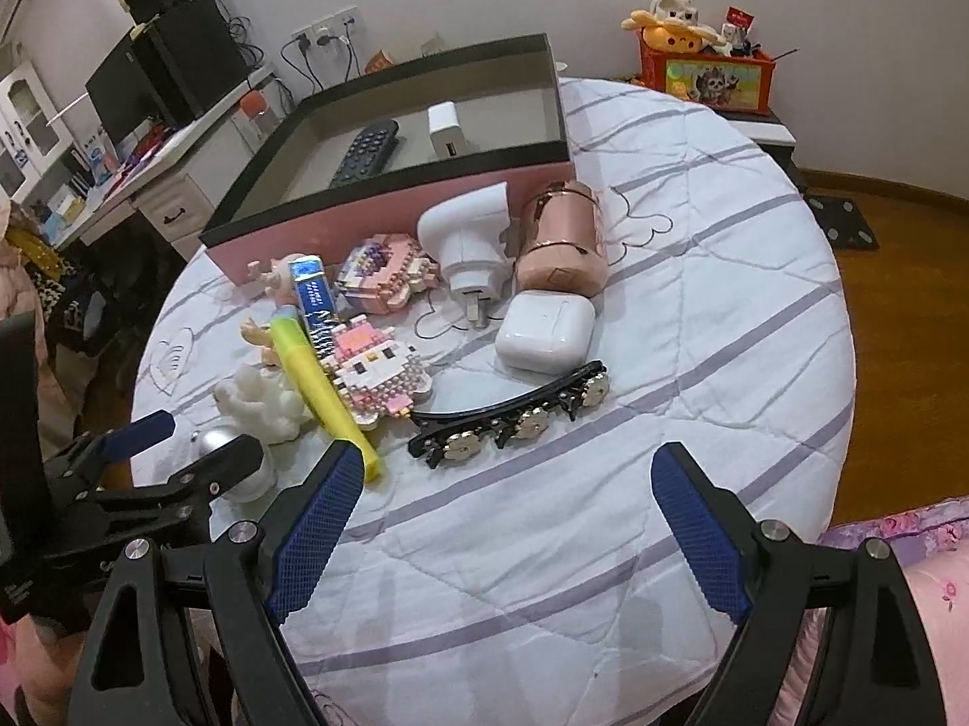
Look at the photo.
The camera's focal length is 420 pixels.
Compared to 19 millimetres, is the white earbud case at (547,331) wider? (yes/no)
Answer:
yes
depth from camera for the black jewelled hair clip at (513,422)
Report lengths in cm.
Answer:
Somewhere near 17.2 centimetres.
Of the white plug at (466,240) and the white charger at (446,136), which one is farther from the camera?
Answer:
The white charger is deeper.
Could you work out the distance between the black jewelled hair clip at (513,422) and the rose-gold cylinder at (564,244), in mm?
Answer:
Around 85 millimetres.
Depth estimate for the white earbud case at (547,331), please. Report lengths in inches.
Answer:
About 7.3 inches.
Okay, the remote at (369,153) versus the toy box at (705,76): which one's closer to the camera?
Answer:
The remote, it seems.
